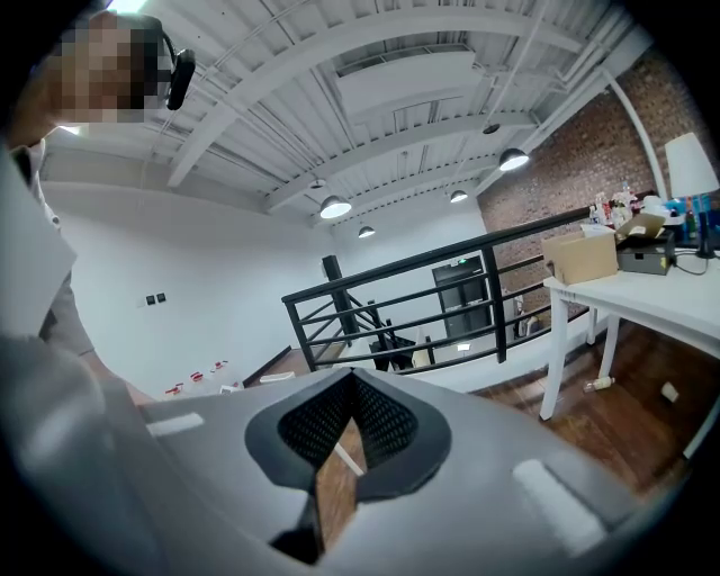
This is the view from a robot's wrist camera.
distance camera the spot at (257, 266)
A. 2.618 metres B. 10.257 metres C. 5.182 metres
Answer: A.
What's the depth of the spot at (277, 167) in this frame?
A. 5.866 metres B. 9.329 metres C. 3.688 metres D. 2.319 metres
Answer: D.
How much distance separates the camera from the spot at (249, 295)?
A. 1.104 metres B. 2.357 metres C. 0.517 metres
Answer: B.
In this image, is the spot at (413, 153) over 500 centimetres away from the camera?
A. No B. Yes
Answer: A.
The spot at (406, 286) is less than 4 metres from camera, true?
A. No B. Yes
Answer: A.
